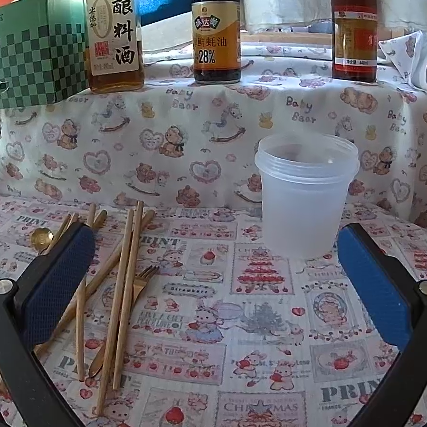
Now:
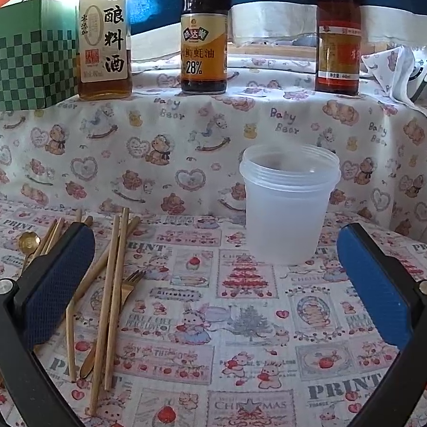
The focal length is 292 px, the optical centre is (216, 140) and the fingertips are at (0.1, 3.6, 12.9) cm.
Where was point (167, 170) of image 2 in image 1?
[182, 162]
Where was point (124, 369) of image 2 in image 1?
[133, 367]
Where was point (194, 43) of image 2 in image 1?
[205, 32]
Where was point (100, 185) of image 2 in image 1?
[113, 179]
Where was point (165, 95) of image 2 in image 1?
[178, 85]
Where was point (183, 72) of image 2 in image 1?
[195, 62]
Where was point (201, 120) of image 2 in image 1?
[214, 111]
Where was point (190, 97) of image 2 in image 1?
[203, 87]
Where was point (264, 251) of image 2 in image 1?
[280, 245]
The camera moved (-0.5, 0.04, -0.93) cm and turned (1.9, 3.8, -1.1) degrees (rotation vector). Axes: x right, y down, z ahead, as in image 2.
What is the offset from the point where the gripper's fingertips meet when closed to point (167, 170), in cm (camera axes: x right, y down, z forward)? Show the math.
Same point in image 1: (182, 162)
Lens distortion: small
With the camera's turn undone = (182, 162) rotated by (-1.9, -3.8, 1.1) degrees = (162, 171)
Disparity in x = 162 - 167 = -5 px, too small to triangulate
Depth by eye ≈ 34.5 cm
Right of the camera = (x - centre x) · depth / focal length = (167 - 216) · 34.5 / 292 = -5.8 cm
Down from the camera = (y - centre y) · depth / focal length = (170 - 140) · 34.5 / 292 = 3.5 cm
Offset = (right, down, depth) - fingertips = (-5.8, 3.5, 34.5) - (0.1, 3.6, 12.9) = (-5.9, -0.1, 21.6) cm
Would closing now pinch that exact spot? no
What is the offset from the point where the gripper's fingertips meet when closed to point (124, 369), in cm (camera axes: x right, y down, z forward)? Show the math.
Same point in image 1: (133, 367)
Lens distortion: too large to triangulate
Depth by eye ≈ 14.7 cm
Right of the camera ≈ -6.4 cm
Down from the camera ≈ 15.7 cm
Offset = (right, down, depth) - fingertips = (-6.4, 15.7, 14.7) - (0.1, 3.6, 12.9) = (-6.5, 12.1, 1.8) cm
Would closing now pinch that exact spot? no
